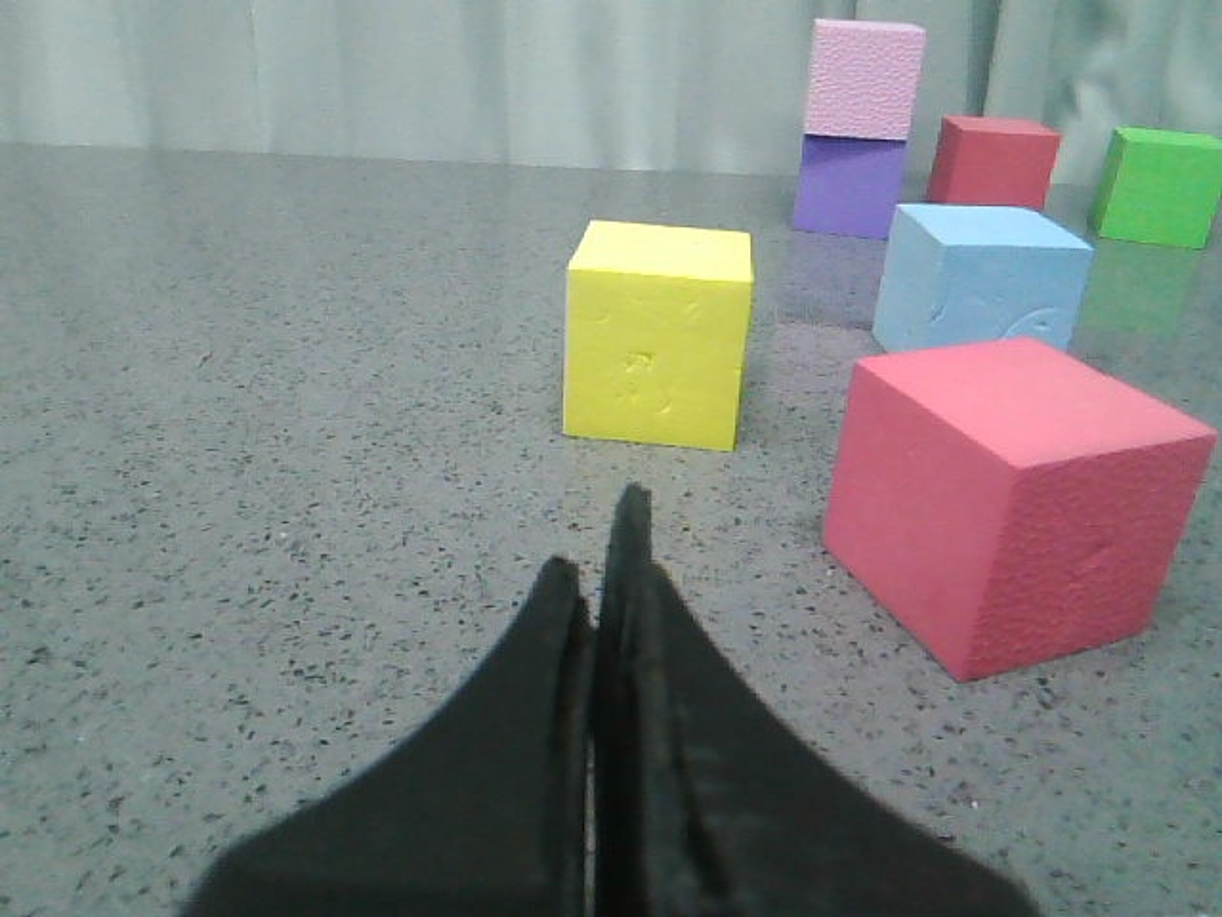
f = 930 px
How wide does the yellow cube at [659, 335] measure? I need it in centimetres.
5.9 centimetres.
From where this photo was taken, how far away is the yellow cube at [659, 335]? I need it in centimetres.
30.7 centimetres.
